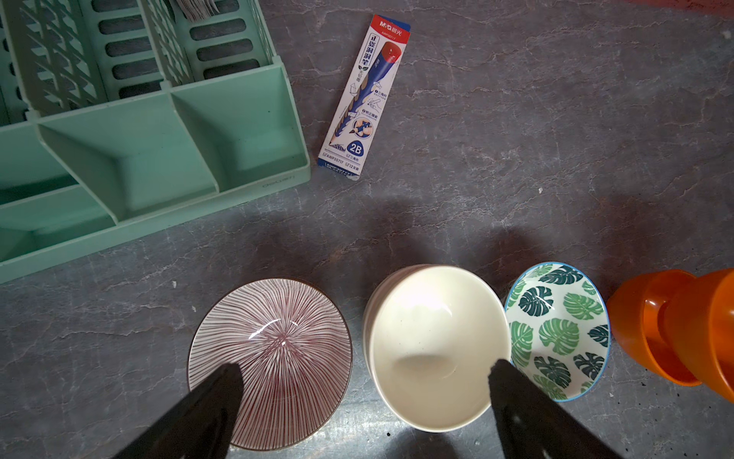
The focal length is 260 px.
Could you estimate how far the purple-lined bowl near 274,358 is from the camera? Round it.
23 centimetres
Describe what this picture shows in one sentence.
A dark grey surface seen from above holds a green compartmented organizer, a small packaged item, several bowls and dishes, and some orange containers, with two dark gripper fingers at the bottom edge.
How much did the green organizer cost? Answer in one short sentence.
The photo can't tell us its price.
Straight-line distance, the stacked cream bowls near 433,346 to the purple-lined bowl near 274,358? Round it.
15 centimetres
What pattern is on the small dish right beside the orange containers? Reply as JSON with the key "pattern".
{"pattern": "leaves"}
